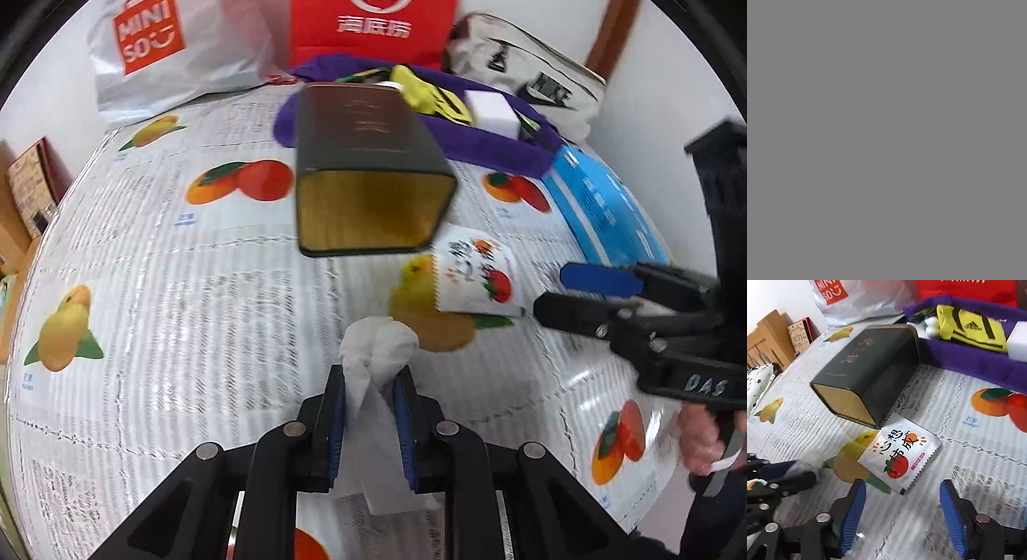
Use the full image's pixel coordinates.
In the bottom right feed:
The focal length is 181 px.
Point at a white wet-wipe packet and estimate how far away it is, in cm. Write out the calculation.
Pixel: (899, 452)
Endpoints: (878, 481), (919, 425)
Size in pixels = √((919 - 878)² + (481 - 425)²) = 69 px
True size ≈ 6.9 cm
Depth = focal length × true size / size in pixels = 181 × 6.9 / 69 = 18.1 cm
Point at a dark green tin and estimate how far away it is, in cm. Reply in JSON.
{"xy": [869, 369], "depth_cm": 15.7}
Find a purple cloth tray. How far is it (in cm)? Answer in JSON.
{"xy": [987, 364], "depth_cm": 17.9}
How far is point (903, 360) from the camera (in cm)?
19.1
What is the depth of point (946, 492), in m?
0.105
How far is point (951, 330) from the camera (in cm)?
19.1
